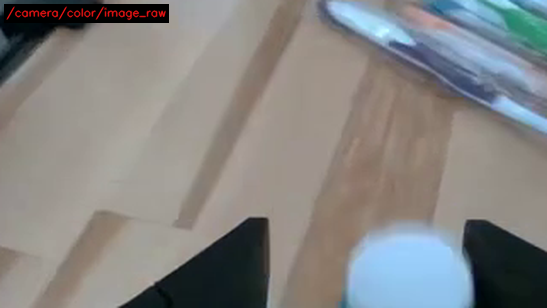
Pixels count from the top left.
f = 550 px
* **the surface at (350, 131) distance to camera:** 24cm
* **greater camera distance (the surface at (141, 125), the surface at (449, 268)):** the surface at (141, 125)
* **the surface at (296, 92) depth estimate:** 26cm
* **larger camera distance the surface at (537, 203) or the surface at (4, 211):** the surface at (4, 211)
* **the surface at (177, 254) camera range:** 21cm
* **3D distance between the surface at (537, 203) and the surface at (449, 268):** 13cm
